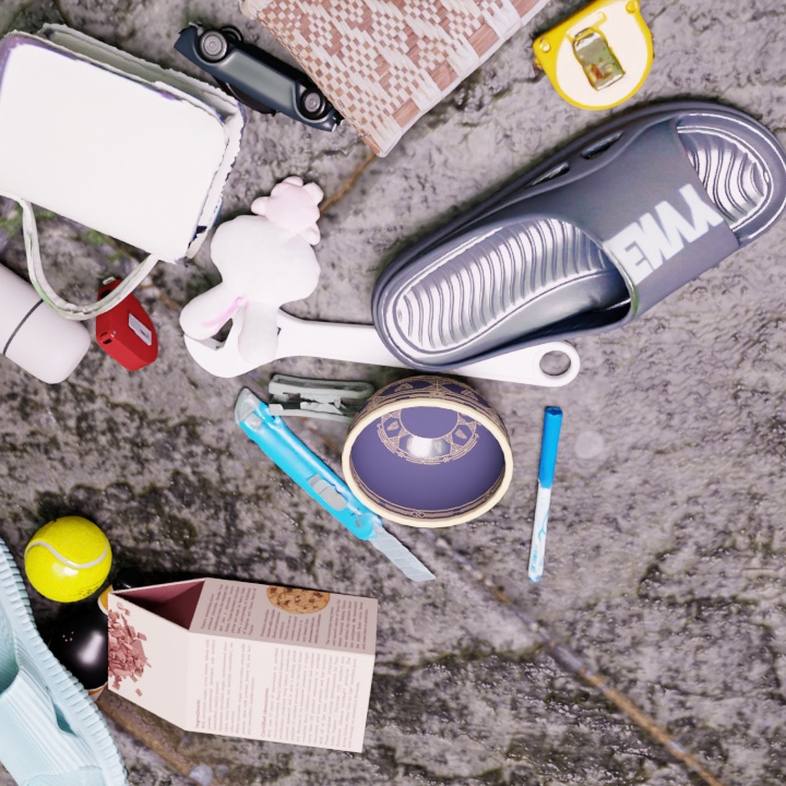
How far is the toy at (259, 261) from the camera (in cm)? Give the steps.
Edge pixels: (294, 176), (208, 339)
True size across the line of sight ≈ 12.2 cm
Apparent size = sqrt((294 - 208)^2 + (339 - 176)^2) = 184 px
Focal length ≈ 1000 px
Depth = focal length * true size / apparent size = 1000 * 12.2 / 184 = 66.3 cm
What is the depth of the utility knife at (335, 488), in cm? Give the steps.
Edge pixels: (237, 398), (420, 581)
True size across the line of sight ≈ 19.3 cm
Apparent size = sqrt((420 - 237)^2 + (581 - 398)^2) = 259 px
Depth = focal length * true size / apparent size = 1000 * 19.3 / 259 = 74.5 cm
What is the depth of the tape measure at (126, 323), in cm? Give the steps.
Edge pixels: (100, 283), (152, 362)
True size across the line of sight ≈ 6.6 cm
Apparent size = sqrt((152 - 100)^2 + (362 - 283)^2) = 95 px
Depth = focal length * true size / apparent size = 1000 * 6.6 / 95 = 69.5 cm
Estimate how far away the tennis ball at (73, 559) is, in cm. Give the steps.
Edge pixels: (23, 559), (112, 559)
True size across the line of sight ≈ 6.9 cm
Apparent size = 112 - 23 = 89 px
Depth = focal length * true size / apparent size = 1000 * 6.9 / 89 = 77.5 cm
